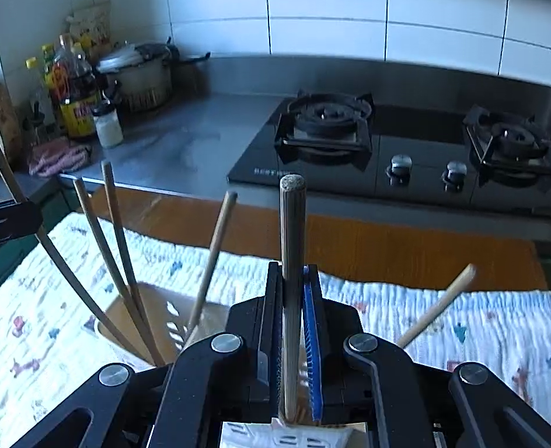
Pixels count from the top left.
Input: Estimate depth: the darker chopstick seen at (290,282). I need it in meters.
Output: ~0.108 m
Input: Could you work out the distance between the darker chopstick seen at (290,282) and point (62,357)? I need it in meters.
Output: ~0.401 m
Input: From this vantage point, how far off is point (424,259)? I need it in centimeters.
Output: ~46.9 cm
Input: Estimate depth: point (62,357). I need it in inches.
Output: ~14.4 in
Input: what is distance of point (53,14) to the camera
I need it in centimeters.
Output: ~83.2 cm
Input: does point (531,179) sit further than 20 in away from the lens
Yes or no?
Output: Yes
